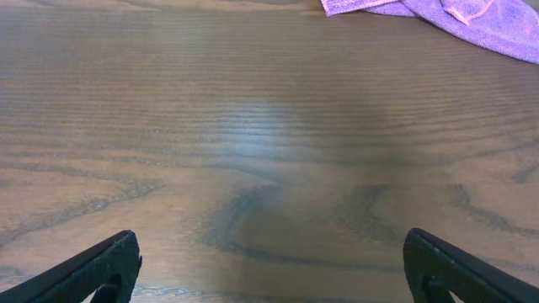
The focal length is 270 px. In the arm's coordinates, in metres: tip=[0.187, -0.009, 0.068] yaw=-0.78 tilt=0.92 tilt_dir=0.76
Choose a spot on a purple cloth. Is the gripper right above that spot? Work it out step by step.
Purple cloth: at (497, 23)
Where the gripper would land: (261, 269)
Gap right in the picture ≈ 0.223 m
Gap up in the picture ≈ 0.219 m
Picture right, in the arm's axes = (cos(yaw), sin(yaw)) = (cos(-0.78), sin(-0.78)) = (0.711, -0.703)
Picture up, in the arm's axes = (-sin(yaw), cos(yaw)) = (0.703, 0.711)
Move = gap right × picture right + gap up × picture up = 0.223 × (0.711, -0.703) + 0.219 × (0.703, 0.711) = (0.313, -0.001) m
New position = tip + move = (0.187, -0.009) + (0.313, -0.001) = (0.500, -0.010) m
Distance to move = √(0.313² + (-0.001)²) = 0.313 m
Lined up (within 0.02 m)? 0.313 ≥ 0.02, so no
